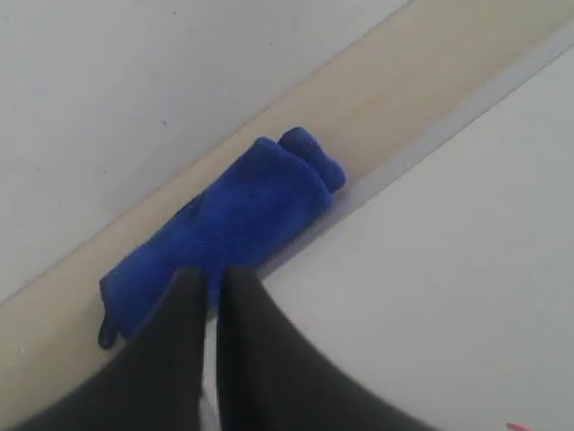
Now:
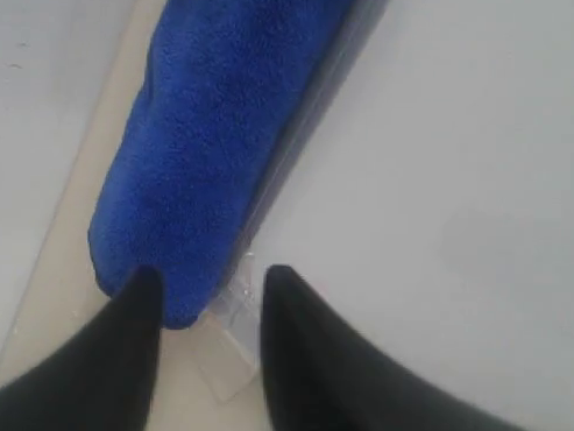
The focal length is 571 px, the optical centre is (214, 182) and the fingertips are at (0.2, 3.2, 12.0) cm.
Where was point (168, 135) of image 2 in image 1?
[202, 238]
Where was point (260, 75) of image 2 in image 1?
[267, 229]
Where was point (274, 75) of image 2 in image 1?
[272, 233]
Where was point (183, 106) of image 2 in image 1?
[219, 228]
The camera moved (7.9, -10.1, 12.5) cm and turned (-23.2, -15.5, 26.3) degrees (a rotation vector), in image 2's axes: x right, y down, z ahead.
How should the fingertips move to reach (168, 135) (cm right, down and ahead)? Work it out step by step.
Same point in image 1: (202, 238)
Lens distortion: small
Without the rotation = (202, 238) rotated by (23.2, 15.5, -26.3) degrees = (331, -32)
Disparity in y = -32 - 135 = -167 px
Pixels from centre = -32 - 182 = -214 px
Depth = (focal length * move down - pixels from centre * move ahead) / disparity = (571 * (-10.1) - (-214) * 12.5) / (-167) = (-5767.1 - (-2675)) / (-167) = -3092.1 / (-167) = 18.5 cm
Right of the camera = (x - centre x) * depth / focal length = (168 - 214) * 18.5 / 571 = -1.5 cm
Down from the camera = (y - centre y) * depth / focal length = (135 - 182) * 18.5 / 571 = -1.5 cm
Offset = (right, down, depth) - fingertips = (-1.5, -1.5, 18.5) - (0.2, 3.2, 12.0) = (-1.7, -4.7, 6.5) cm
If I closed now, would that point be between the fingertips? no
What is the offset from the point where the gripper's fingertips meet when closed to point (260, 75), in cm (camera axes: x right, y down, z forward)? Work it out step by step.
Same point in image 1: (267, 229)
Lens distortion: small
Without the rotation = (267, 229) rotated by (23.2, 15.5, -26.3) degrees = (396, -79)
Disparity in y = -79 - 75 = -154 px
Pixels from centre = -79 - 182 = -261 px
Depth = (focal length * move down - pixels from centre * move ahead) / disparity = (571 * (-10.1) - (-261) * 12.5) / (-154) = (-5767.1 - (-3262.5)) / (-154) = -2504.6 / (-154) = 16.3 cm
Right of the camera = (x - centre x) * depth / focal length = (260 - 214) * 16.3 / 571 = 1.3 cm
Down from the camera = (y - centre y) * depth / focal length = (75 - 182) * 16.3 / 571 = -3.1 cm
Offset = (right, down, depth) - fingertips = (1.3, -3.1, 16.3) - (0.2, 3.2, 12.0) = (1.1, -6.3, 4.3) cm
If I closed now, would that point be between the fingertips? no
